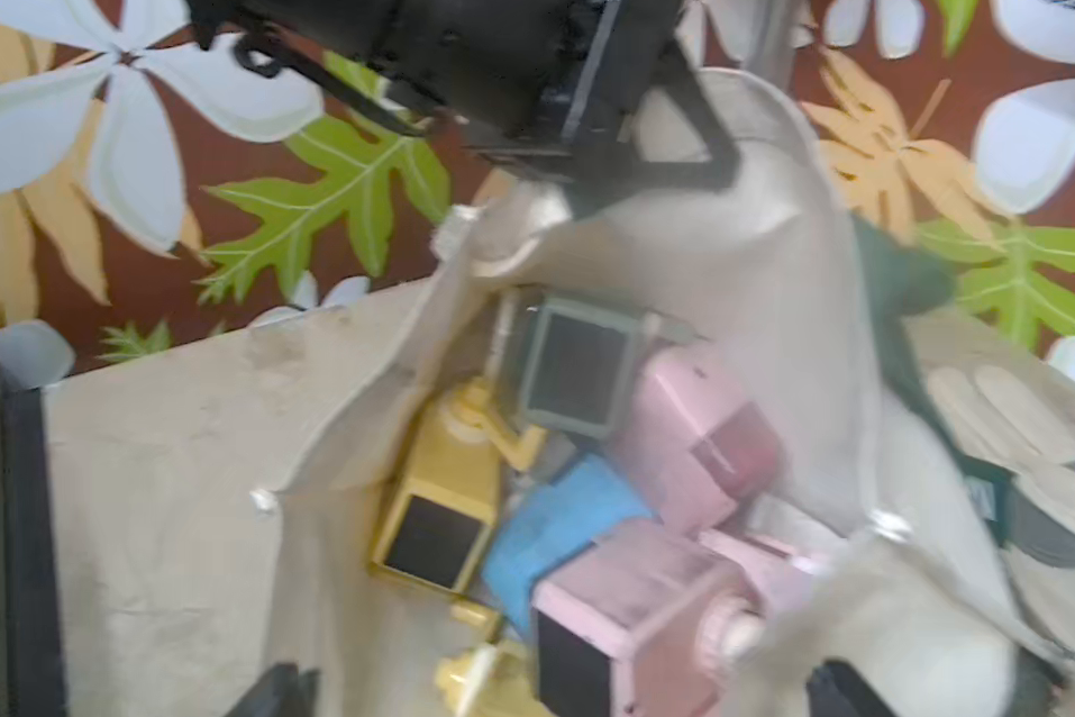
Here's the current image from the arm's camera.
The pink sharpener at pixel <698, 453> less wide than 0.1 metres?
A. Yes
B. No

A

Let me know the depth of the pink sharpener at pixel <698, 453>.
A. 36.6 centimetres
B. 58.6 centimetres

A

